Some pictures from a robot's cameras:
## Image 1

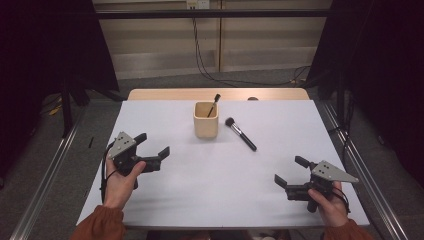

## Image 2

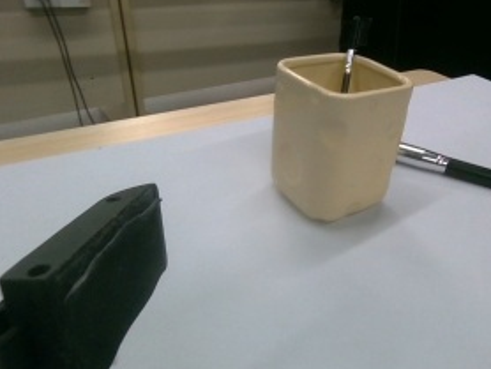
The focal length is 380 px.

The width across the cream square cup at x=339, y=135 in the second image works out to 10 cm.
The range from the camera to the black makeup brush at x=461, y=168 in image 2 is 37 cm.
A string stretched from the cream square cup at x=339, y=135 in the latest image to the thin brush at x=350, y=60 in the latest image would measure 9 cm.
